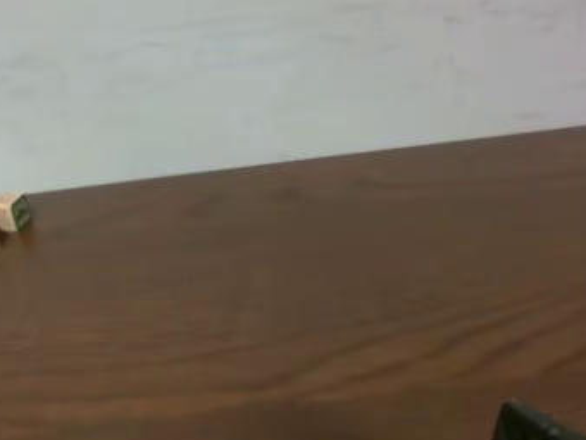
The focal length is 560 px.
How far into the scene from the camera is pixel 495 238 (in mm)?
475

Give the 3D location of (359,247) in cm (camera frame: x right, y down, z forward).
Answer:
(5.2, 2.3, 46.9)

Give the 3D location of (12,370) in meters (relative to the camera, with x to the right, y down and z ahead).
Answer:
(-0.185, 0.099, 0.343)

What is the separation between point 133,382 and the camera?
0.33 metres

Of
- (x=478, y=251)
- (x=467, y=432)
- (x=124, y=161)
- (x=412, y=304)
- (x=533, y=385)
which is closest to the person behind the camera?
(x=467, y=432)

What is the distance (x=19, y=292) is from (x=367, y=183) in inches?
13.38

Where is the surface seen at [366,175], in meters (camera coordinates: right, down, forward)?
(0.072, -0.045, 0.592)

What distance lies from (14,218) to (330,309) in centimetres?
31.4

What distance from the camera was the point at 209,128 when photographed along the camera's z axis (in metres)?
0.59

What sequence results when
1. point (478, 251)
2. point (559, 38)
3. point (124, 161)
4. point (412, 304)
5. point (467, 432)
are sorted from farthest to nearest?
point (559, 38) → point (124, 161) → point (478, 251) → point (412, 304) → point (467, 432)

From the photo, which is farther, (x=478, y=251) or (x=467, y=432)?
(x=478, y=251)

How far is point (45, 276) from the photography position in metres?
0.44

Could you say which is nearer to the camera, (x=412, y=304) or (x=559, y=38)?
(x=412, y=304)

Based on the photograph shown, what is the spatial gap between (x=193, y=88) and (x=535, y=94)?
36.6 cm

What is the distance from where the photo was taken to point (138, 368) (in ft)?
1.13

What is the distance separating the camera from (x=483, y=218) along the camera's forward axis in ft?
1.65

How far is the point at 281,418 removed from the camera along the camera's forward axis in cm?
31.0

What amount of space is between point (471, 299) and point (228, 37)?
1.093ft

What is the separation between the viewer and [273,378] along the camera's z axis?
337 mm

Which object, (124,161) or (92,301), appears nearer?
(92,301)

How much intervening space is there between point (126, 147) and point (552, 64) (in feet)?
1.49

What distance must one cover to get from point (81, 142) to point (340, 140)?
0.28m

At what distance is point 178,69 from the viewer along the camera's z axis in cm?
55.8
